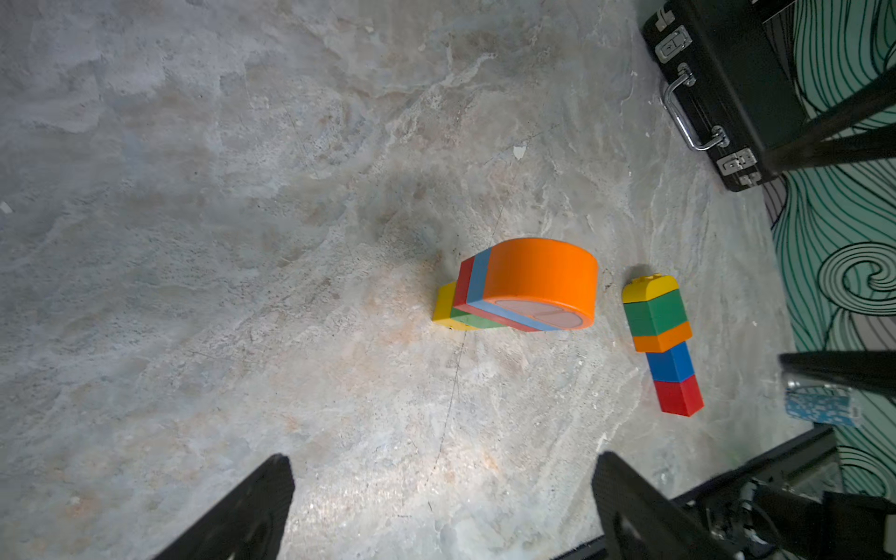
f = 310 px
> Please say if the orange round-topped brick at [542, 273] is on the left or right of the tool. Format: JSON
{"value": "right"}
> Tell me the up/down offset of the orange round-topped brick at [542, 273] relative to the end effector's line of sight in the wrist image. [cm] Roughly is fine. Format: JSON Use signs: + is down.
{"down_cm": -2}
